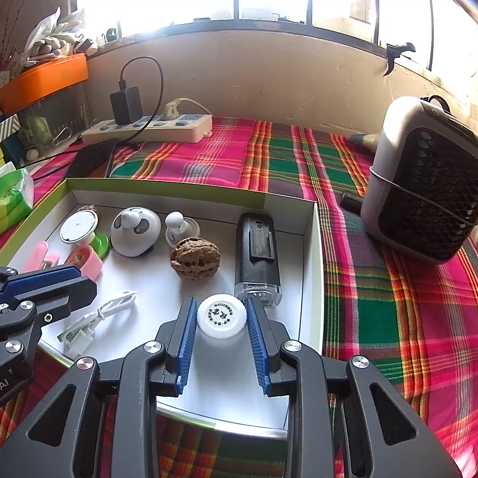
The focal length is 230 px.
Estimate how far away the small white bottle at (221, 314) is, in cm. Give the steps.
True size ≈ 2.4 cm
Edge pixels: (221, 293), (221, 340)
Apparent size = 340 - 293 = 47 px
Distance = focal length * true size / apparent size = 230 * 2.4 / 47 = 11.7 cm
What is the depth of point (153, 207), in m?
0.192
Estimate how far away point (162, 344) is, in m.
0.080
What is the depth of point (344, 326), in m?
0.125
